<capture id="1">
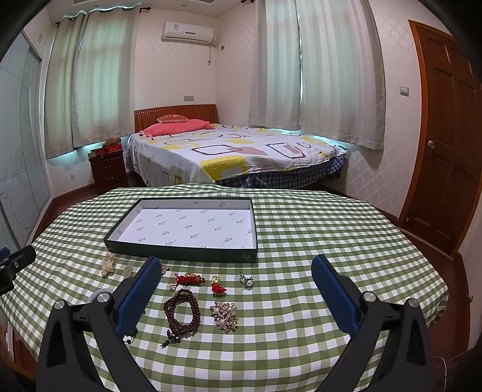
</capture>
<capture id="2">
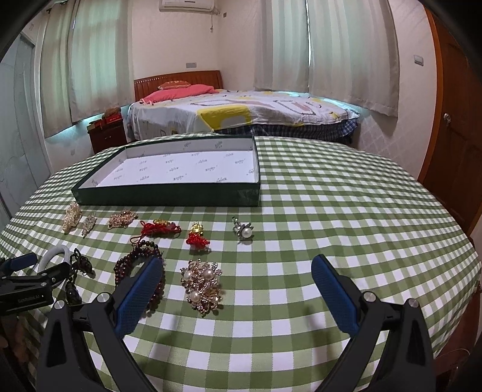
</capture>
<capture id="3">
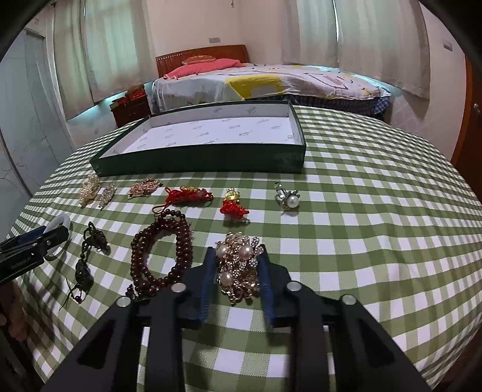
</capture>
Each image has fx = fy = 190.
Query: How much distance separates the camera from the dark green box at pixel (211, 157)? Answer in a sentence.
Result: The dark green box at pixel (211, 157) sits 19.7 centimetres from the camera.
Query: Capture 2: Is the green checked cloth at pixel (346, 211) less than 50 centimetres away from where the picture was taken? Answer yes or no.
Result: Yes
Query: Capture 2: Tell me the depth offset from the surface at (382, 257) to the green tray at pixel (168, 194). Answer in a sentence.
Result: The green tray at pixel (168, 194) sits deeper in the scene than the surface at (382, 257), by 7.7 centimetres.
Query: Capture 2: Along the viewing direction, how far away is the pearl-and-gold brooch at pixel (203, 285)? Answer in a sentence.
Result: The pearl-and-gold brooch at pixel (203, 285) is at a depth of 13.4 centimetres.
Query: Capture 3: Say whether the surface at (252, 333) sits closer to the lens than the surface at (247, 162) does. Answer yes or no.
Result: Yes
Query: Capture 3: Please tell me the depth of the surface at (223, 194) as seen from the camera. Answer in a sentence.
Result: The surface at (223, 194) lies at roughly 18.1 centimetres from the camera.
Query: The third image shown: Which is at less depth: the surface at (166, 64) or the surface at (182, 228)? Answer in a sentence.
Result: Of the surface at (166, 64) and the surface at (182, 228), the one in front from the camera's view is the surface at (182, 228).
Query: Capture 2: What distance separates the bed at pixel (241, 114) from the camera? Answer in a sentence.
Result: The range from the camera to the bed at pixel (241, 114) is 63.4 centimetres.
